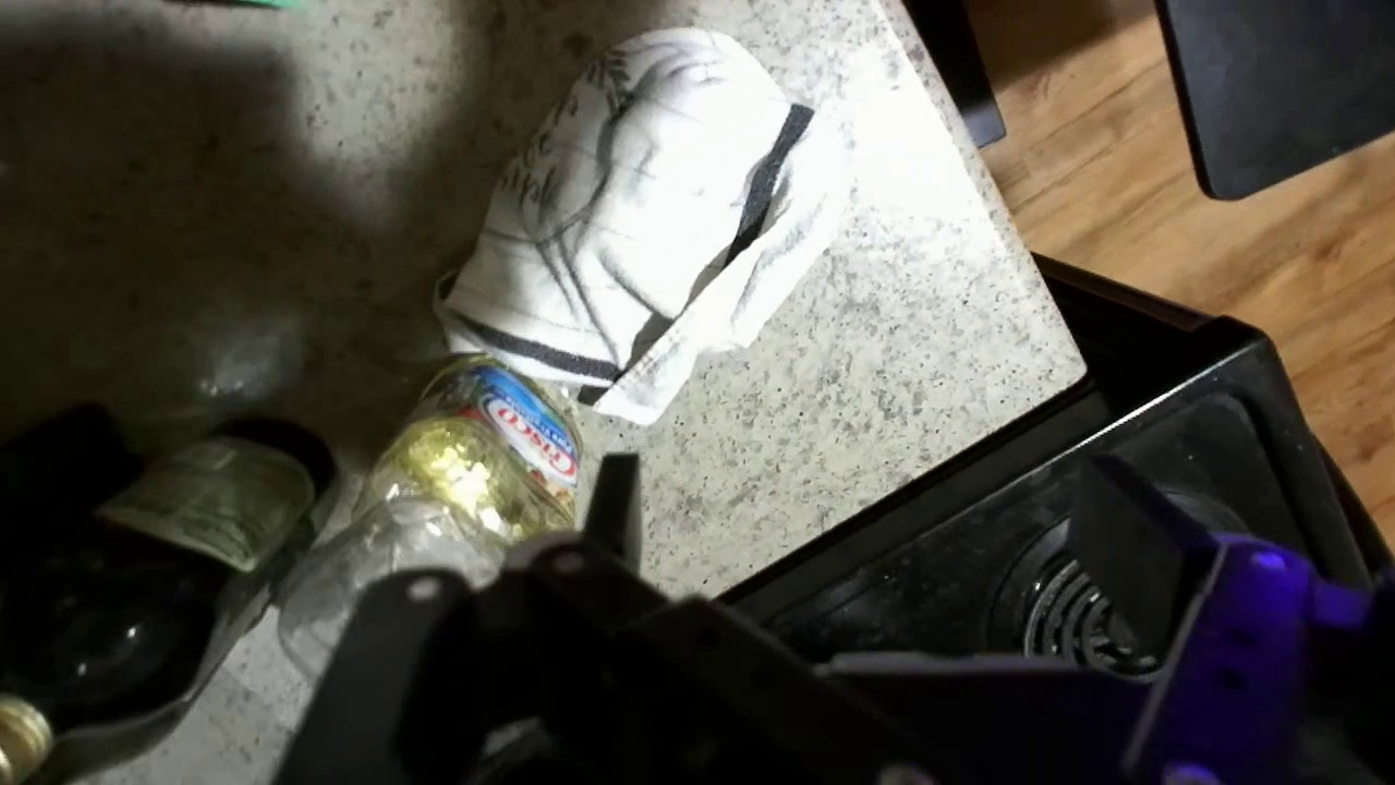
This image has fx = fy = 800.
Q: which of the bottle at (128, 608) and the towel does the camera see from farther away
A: the towel
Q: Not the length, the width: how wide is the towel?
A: 8.4 in
